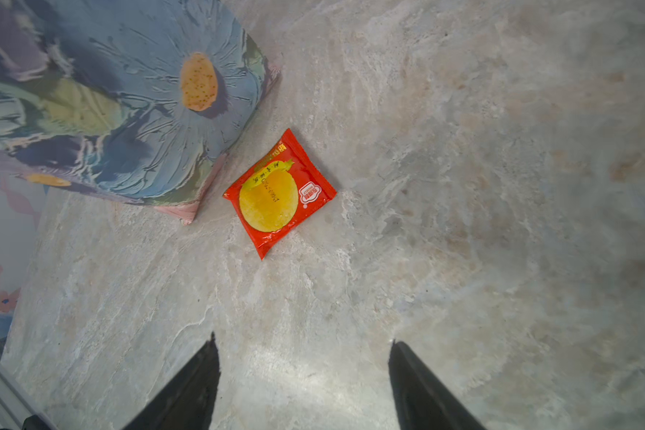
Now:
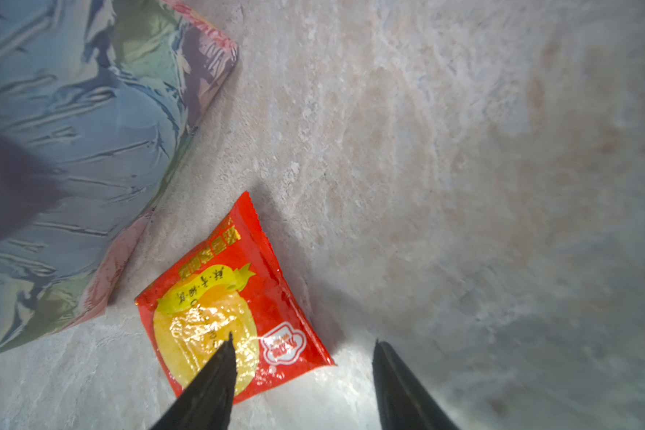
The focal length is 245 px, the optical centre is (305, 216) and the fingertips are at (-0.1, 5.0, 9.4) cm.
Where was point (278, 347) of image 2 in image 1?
[307, 193]
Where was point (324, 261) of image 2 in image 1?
[327, 154]
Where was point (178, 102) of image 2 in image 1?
[261, 85]
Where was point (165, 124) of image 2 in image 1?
[255, 94]
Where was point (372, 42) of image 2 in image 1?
[343, 62]
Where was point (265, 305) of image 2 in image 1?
[300, 175]
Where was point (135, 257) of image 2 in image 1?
[214, 184]
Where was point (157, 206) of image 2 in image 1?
[231, 152]
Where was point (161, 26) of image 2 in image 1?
[258, 55]
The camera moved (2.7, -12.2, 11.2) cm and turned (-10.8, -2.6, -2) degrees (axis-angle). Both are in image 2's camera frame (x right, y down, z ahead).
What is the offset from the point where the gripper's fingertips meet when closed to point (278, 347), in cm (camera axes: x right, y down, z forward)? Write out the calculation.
Match in image 1: (307, 193)
Lens distortion: small
Without the rotation = (307, 193) rotated by (10.8, 2.6, 2) degrees = (320, 145)
Parallax in y = 145 - 347 = -202 px
Pixels from centre = 145 - 216 = -71 px
Depth = (focal length * move down - pixels from centre * move ahead) / parallax = (245 * (-12.2) - (-71) * 11.2) / (-202) = (-2989 - (-795.2)) / (-202) = -2193.8 / (-202) = 10.9 cm
Right of the camera ≈ -1.2 cm
Down from the camera ≈ 5.4 cm
From the fingertips = (right, down, depth) - fingertips = (-1.2, 5.4, 10.9) - (-0.1, 5.0, 9.4) = (-1.1, 0.4, 1.5) cm
Is that point where the fingertips would close? maybe
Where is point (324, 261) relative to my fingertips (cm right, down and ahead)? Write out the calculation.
Match in image 1: (327, 154)
Lens distortion: small
Without the rotation = (327, 154) rotated by (10.8, 2.6, 2) degrees = (343, 102)
Parallax in y = 102 - 261 = -159 px
Pixels from centre = 102 - 216 = -114 px
Depth = (focal length * move down - pixels from centre * move ahead) / parallax = (245 * (-12.2) - (-114) * 11.2) / (-159) = (-2989 - (-1276.8)) / (-159) = -1712.2 / (-159) = 10.8 cm
Right of the camera ≈ 0.8 cm
Down from the camera ≈ 1.8 cm
From the fingertips = (right, down, depth) - fingertips = (0.8, 1.8, 10.8) - (-0.1, 5.0, 9.4) = (0.9, -3.2, 1.4) cm
Is that point where the fingertips would close? no
